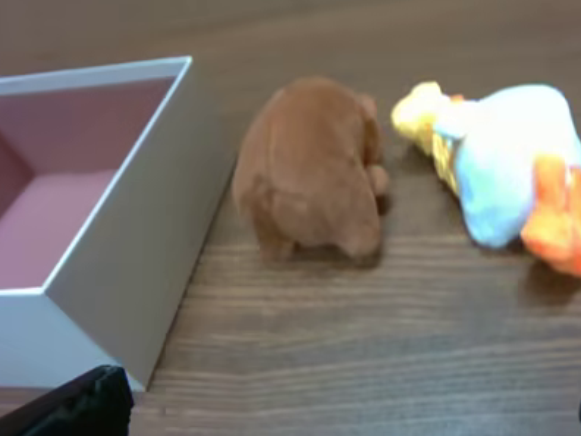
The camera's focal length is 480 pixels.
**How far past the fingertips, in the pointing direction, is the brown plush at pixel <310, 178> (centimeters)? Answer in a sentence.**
The brown plush at pixel <310, 178> lies ahead of the gripper tips, along the gripper axis, by 16.9 centimeters.

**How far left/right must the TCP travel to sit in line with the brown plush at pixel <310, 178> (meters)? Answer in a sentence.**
The side-to-side move that centers the gripper on the brown plush at pixel <310, 178> is 0.022 meters left.

